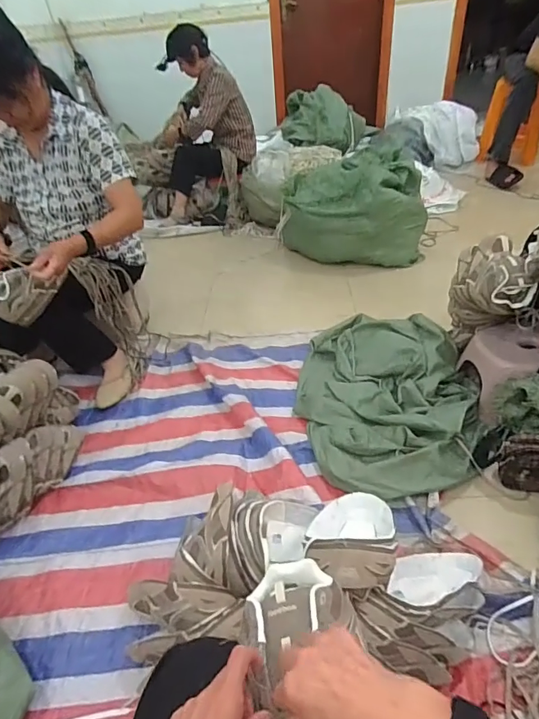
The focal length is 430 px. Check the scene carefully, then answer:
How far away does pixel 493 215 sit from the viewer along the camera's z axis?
213.2 cm

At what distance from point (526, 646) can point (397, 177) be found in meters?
1.53

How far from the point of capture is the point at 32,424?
1.10 m

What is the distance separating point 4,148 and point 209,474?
1.02 metres

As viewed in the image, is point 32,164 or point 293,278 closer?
point 32,164

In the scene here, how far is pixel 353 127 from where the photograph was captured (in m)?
2.39

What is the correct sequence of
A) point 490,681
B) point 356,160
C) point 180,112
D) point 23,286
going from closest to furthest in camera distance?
point 490,681 → point 23,286 → point 356,160 → point 180,112

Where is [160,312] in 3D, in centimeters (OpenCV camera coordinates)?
(-42.2, -18.2, 167.7)

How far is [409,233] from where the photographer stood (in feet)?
5.88

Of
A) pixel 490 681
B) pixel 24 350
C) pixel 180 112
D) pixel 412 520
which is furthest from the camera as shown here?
pixel 180 112

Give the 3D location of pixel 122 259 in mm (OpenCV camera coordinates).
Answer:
(-443, -301, 1297)

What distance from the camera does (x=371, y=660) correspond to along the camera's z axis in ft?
1.15

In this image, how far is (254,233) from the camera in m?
2.19

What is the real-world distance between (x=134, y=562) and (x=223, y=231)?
5.654ft

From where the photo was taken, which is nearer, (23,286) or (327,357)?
(23,286)

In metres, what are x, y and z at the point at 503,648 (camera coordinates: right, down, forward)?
(0.412, 0.509, 0.759)

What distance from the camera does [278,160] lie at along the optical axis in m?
2.12

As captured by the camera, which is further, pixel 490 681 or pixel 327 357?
pixel 327 357

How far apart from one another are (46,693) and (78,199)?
1100 millimetres

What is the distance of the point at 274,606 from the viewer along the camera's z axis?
480mm

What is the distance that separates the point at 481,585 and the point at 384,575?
24.3 centimetres

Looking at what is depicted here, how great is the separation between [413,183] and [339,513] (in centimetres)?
139.4

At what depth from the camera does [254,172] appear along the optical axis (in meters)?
2.18
